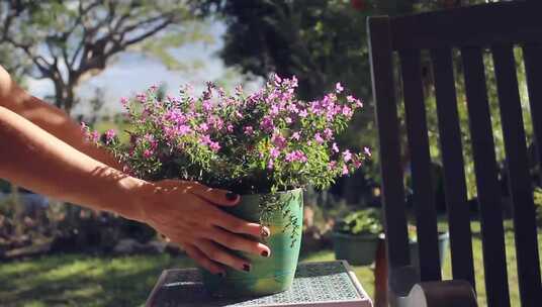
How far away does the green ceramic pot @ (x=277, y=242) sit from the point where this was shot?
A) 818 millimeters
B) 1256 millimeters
B

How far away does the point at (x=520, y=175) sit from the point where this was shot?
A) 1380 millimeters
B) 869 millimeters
A

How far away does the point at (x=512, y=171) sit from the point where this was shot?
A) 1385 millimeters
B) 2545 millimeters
A

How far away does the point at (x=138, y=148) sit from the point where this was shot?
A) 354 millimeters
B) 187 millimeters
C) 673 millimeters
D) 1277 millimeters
D

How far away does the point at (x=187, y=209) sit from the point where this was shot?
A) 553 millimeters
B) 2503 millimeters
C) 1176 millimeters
C

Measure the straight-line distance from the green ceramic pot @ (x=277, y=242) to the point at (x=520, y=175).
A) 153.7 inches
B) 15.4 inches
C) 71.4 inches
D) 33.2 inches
B

